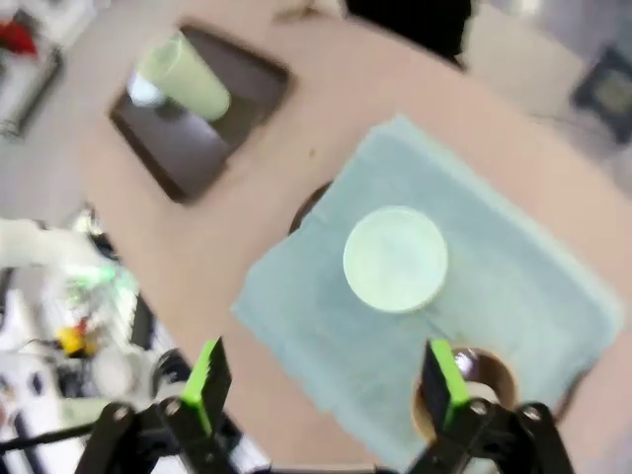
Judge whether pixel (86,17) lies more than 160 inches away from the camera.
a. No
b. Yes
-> a
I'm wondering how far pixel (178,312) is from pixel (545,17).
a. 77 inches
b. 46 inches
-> a
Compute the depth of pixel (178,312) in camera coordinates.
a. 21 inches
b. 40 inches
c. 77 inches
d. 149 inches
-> a
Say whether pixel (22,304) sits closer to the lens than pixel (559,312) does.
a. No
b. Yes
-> a
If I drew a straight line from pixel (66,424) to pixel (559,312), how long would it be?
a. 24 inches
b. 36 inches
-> b
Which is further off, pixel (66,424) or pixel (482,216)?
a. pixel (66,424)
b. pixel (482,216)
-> a
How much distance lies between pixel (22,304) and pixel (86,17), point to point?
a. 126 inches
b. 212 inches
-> a
